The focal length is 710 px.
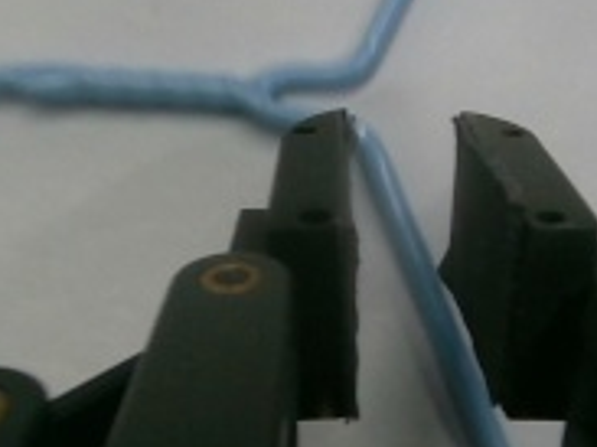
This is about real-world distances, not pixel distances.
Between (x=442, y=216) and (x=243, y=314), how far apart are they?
0.199 ft

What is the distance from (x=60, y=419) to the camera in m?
0.06

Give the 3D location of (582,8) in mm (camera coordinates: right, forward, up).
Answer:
(54, 130, 41)

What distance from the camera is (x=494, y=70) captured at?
12.5 centimetres

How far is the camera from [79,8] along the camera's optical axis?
0.392 feet

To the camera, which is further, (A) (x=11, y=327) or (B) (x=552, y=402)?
(A) (x=11, y=327)

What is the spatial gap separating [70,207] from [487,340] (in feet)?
0.22

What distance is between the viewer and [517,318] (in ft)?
0.23

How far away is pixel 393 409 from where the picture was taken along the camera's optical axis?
0.11 metres

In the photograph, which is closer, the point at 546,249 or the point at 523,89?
the point at 546,249

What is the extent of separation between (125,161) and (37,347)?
1.21 inches

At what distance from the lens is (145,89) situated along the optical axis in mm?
117

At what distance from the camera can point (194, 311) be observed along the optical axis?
0.07 metres

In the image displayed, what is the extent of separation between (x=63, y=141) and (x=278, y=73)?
36 mm

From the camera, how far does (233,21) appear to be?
0.12 m

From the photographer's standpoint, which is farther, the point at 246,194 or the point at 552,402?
the point at 246,194

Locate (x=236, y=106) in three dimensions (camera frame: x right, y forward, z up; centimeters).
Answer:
(-1.0, 11.8, 1.9)

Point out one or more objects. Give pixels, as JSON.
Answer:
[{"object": "shoulder wire", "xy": [438, 340]}]
